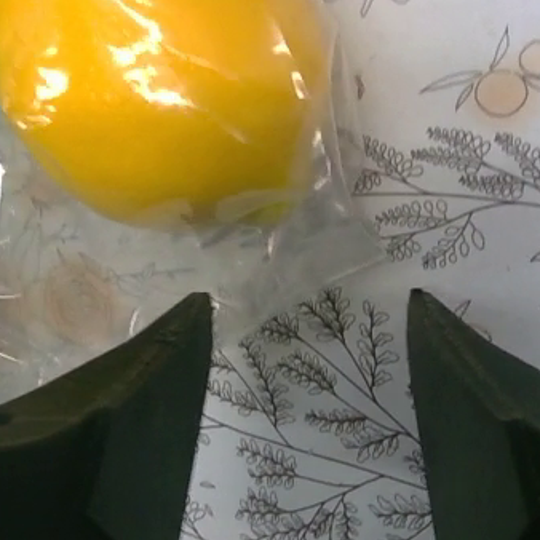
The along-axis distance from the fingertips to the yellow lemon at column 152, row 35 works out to 0.01 meters.
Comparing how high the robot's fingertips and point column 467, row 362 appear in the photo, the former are higher.
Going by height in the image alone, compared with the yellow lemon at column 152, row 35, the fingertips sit lower.
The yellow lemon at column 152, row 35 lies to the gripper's left.
